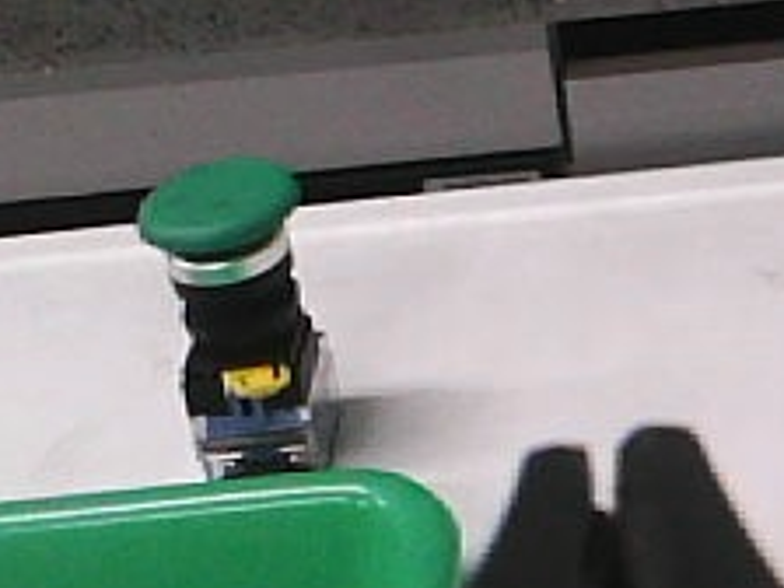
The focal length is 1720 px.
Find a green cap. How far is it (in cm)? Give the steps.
Location: (222, 208)
Edge pixels: (141, 208), (292, 208)
Span in the image = 292 - 141 = 151 px
Physical span ≈ 3.6 cm
Depth = focal length × physical span / span in the image = 1720 × 3.6 / 151 = 41.0 cm
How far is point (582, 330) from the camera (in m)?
0.48
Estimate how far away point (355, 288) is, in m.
0.51
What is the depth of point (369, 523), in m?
0.38
